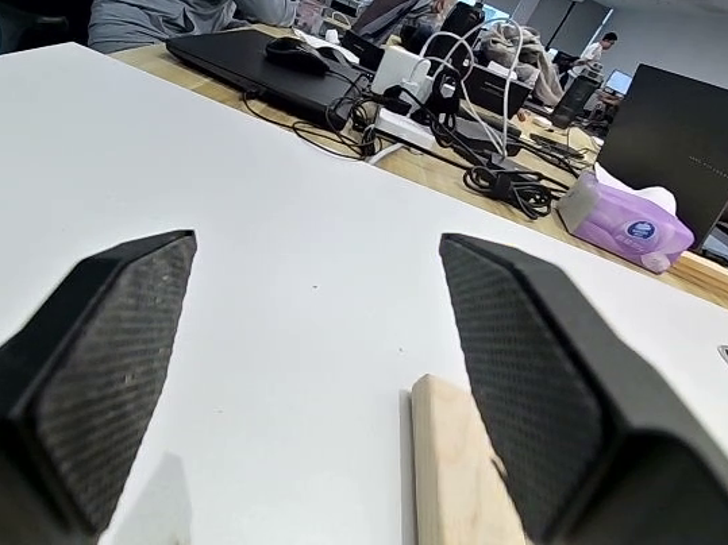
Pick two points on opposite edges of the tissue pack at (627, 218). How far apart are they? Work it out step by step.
True span ≈ 8.2 cm
Endpoints: (611, 251), (639, 197)
Apparent span = √((639 - 611)² + (251 - 197)²) = 61 px
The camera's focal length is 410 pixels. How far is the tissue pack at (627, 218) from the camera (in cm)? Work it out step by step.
Depth = focal length · true span / apparent span = 410 · 8.2 / 61 = 55.1 cm
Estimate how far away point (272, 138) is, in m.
0.444
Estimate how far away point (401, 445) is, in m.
0.189
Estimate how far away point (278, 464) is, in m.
0.162
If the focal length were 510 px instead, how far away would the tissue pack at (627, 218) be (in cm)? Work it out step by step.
Depth = focal length · true span / apparent span = 510 · 8.2 / 61 = 68.6 cm
